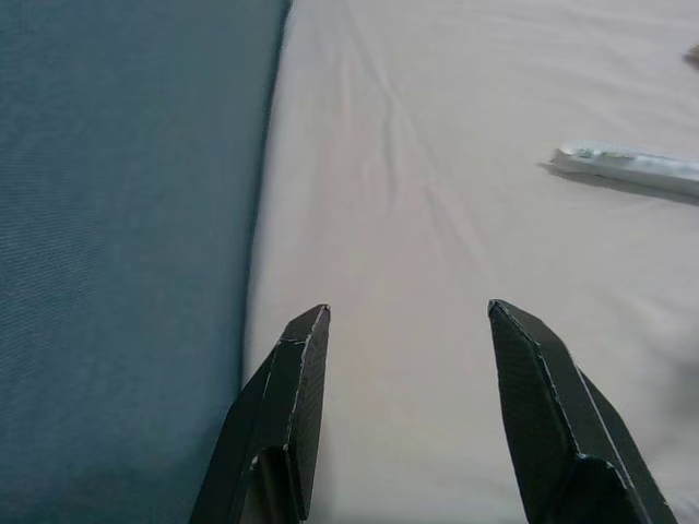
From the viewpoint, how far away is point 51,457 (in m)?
0.12

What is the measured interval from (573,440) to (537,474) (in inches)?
0.56

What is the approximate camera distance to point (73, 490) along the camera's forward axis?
0.420ft

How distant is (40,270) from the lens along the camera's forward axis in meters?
0.13

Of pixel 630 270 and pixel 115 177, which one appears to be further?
pixel 630 270

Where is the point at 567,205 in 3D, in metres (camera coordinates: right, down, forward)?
(0.158, -0.041, 0.335)

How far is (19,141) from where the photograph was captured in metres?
0.13

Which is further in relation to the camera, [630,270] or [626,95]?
[626,95]

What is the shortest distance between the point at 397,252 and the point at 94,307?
0.20 m

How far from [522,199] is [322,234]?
15.5 centimetres

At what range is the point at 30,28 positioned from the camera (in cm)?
13.8

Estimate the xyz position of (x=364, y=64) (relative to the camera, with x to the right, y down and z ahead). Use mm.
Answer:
(11, -232, 531)

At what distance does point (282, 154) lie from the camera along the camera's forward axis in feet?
1.35

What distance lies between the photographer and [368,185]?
1.215 ft

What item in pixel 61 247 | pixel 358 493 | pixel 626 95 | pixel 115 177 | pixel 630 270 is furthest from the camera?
pixel 626 95

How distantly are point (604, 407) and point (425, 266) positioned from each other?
0.754 feet

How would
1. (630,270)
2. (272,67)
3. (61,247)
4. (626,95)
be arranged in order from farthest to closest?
(272,67), (626,95), (630,270), (61,247)

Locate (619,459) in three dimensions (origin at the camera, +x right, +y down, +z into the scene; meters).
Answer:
(0.039, 0.029, 0.067)

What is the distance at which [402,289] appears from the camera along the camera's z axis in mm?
293

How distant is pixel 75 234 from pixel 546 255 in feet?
0.88

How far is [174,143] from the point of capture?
0.22 m

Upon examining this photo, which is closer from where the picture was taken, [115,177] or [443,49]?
[115,177]

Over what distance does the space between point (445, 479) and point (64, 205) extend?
0.649ft
